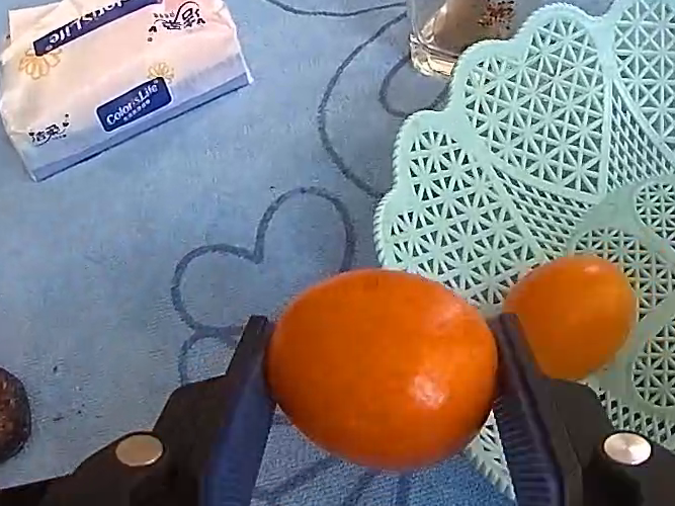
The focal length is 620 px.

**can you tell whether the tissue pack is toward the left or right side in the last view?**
left

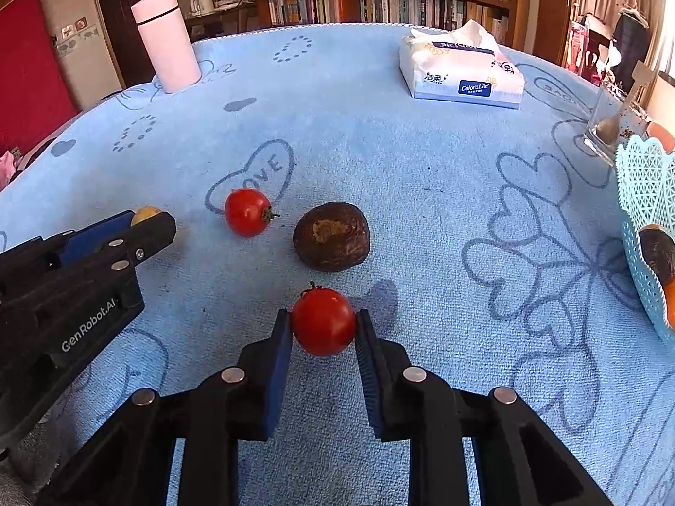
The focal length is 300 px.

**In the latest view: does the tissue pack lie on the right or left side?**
right

